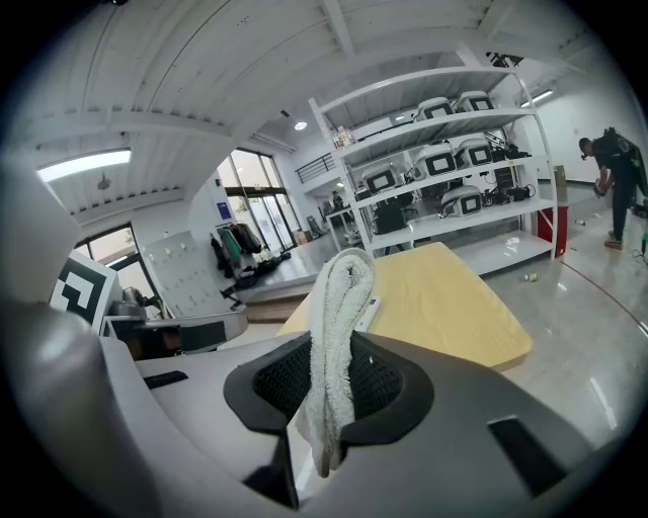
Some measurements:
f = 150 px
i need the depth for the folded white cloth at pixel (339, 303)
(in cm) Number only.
9.6
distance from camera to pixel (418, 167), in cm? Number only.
101.7
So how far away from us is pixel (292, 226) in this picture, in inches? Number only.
252.6
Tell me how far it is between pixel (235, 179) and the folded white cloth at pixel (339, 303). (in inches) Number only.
224.3
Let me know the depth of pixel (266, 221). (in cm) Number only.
512.1
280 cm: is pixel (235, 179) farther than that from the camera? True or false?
true
